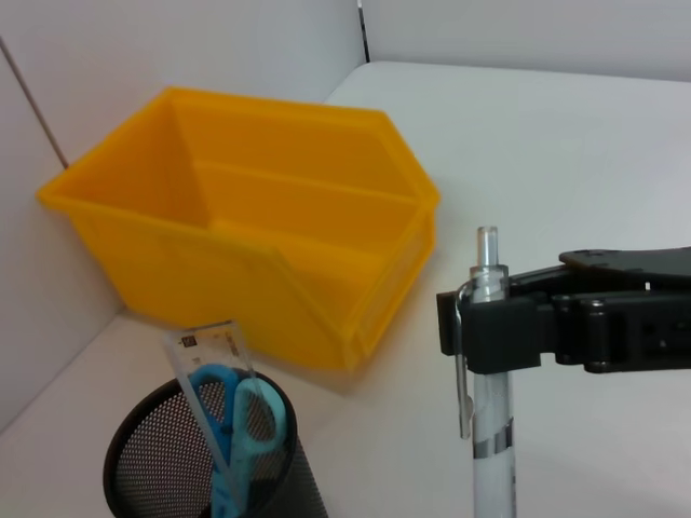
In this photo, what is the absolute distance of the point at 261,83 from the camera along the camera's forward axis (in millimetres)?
599

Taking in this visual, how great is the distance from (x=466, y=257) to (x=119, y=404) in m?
0.26

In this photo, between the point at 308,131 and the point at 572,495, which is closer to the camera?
the point at 572,495

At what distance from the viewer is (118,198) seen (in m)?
0.46

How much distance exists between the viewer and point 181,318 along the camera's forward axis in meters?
0.46

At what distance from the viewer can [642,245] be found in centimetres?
46.2

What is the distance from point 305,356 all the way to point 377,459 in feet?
0.25

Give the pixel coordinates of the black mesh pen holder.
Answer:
(204, 464)

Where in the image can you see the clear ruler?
(212, 351)

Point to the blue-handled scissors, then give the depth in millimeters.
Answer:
(243, 417), 289 millimeters

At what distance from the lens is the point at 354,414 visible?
399 millimetres

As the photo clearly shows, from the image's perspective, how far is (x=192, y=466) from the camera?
1.087 ft

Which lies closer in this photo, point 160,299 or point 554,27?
point 160,299

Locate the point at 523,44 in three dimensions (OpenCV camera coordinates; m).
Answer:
(0.185, -0.217, 0.661)

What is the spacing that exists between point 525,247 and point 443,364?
0.396 feet

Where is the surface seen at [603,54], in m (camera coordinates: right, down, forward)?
(0.252, -0.198, 0.632)

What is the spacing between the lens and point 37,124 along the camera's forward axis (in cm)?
40.9

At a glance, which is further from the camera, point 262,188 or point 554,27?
point 554,27

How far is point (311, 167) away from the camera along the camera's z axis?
18.41 inches

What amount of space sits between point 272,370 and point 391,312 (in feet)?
0.29
